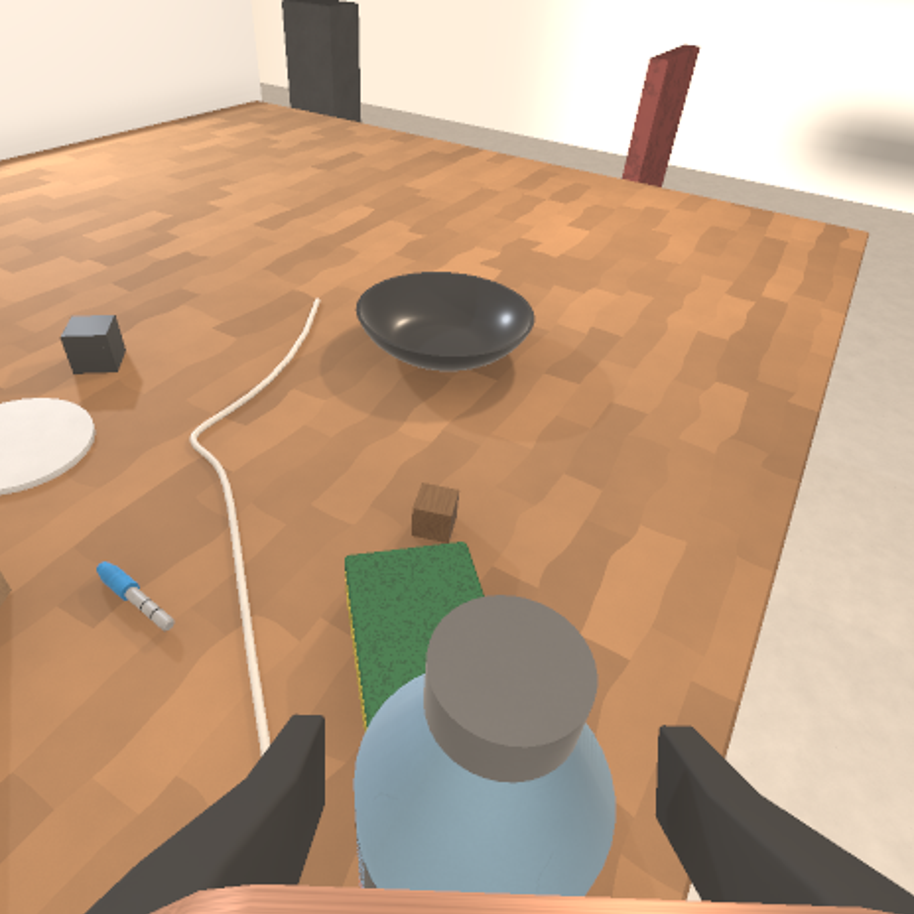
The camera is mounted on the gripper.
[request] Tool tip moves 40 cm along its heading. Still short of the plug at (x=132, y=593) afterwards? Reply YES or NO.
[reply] NO
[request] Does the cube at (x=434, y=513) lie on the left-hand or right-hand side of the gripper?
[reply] left
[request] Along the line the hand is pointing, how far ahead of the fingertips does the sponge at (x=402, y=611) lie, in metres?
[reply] about 0.144 m
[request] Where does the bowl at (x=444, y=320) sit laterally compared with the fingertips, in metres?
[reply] left: 0.011 m
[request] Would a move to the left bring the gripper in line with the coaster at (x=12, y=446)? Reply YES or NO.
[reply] YES
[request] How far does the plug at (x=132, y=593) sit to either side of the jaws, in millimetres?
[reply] left: 152 mm
